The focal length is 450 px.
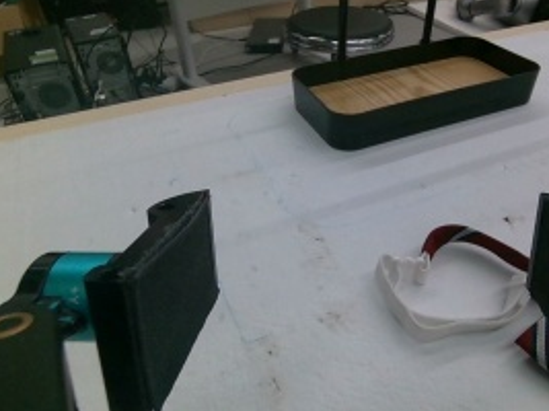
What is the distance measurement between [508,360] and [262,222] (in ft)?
0.497

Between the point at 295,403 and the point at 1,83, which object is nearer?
the point at 295,403

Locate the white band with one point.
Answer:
[453, 294]

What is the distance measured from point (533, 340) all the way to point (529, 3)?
2.402 metres

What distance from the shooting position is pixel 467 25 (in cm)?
226.3

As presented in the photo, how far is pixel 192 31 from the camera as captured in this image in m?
2.490

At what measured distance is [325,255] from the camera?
0.809 feet

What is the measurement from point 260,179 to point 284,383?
0.491 ft

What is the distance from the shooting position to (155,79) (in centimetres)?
192.4

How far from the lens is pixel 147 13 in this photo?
2.483 meters

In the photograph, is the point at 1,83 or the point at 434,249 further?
the point at 1,83

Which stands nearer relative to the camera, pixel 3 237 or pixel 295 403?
pixel 295 403

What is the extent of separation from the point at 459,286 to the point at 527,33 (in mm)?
422

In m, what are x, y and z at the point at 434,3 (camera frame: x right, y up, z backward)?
(0.144, 0.182, -0.383)

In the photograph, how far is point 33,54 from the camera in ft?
4.473

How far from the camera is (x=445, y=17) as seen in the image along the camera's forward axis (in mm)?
2385

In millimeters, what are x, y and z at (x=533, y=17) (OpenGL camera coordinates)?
(1286, 937, -2052)

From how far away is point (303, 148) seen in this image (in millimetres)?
332
